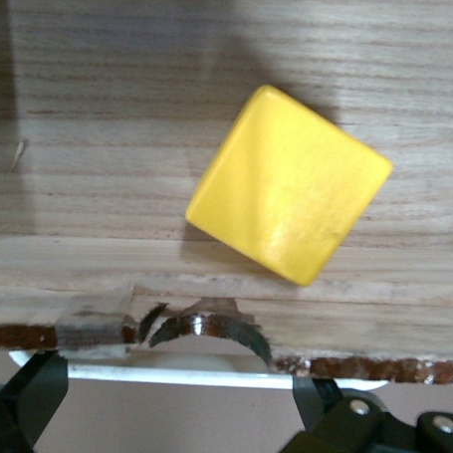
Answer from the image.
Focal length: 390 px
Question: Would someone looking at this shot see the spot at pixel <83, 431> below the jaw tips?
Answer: Yes.

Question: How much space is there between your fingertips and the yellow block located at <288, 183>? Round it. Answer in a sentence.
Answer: Measured at the fingertips, my distance to the yellow block located at <288, 183> is 9 cm.

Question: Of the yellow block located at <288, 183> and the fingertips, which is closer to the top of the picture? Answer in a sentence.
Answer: The yellow block located at <288, 183> is closer to the top edge than the fingertips.

